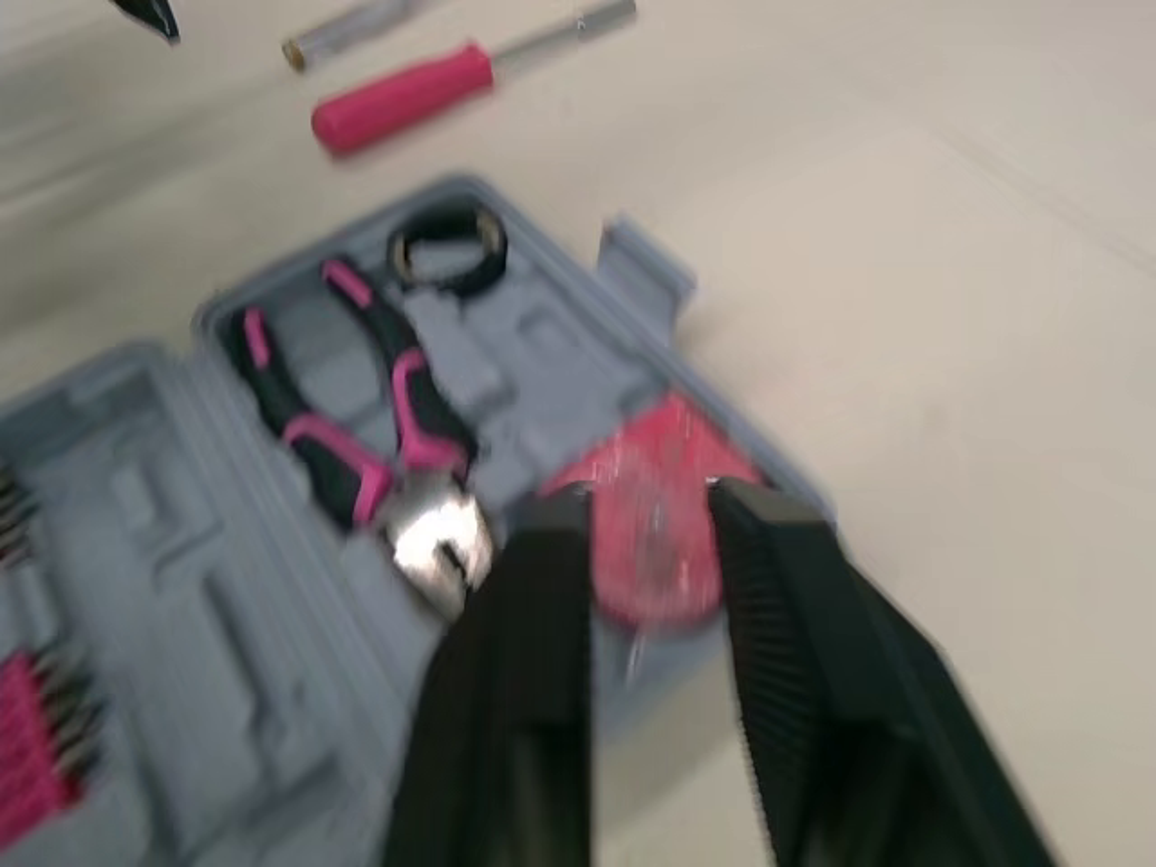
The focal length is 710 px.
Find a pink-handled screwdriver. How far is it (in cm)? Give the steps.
Location: (354, 118)
Endpoints: (465, 46), (484, 90)
Apparent span = √((484 − 465)² + (90 − 46)²) = 48 px
Physical span ≈ 2.1 cm
Distance from the camera = focal length × physical span ÷ apparent span = 710 × 2.1 ÷ 48 = 31.1 cm
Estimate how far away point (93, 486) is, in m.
0.24
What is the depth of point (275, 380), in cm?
23.3
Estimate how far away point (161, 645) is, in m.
0.20
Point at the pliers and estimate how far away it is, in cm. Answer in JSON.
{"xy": [419, 506], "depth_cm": 20.4}
